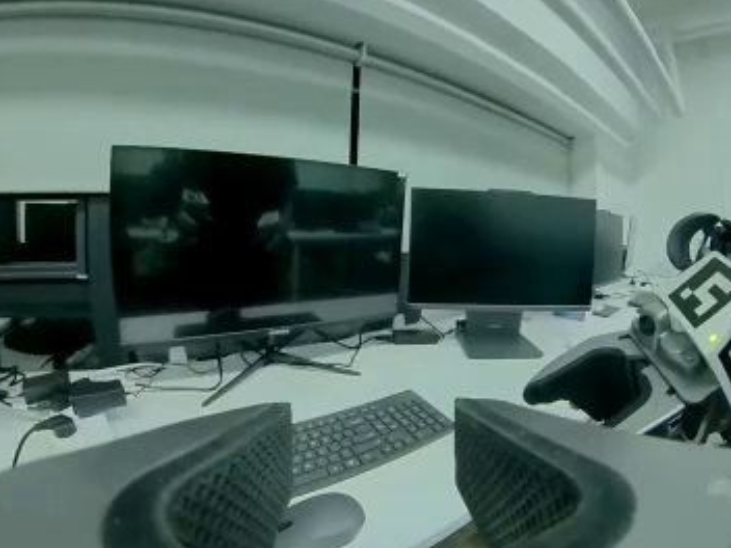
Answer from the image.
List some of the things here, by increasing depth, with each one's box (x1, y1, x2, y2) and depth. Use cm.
- black keyboard: [293, 390, 453, 496]; 40.5 cm
- black computer monitor: [110, 147, 405, 353]; 54.2 cm
- black computer monitor: [407, 189, 596, 359]; 81.1 cm
- black computer monitor: [592, 210, 627, 286]; 122.8 cm

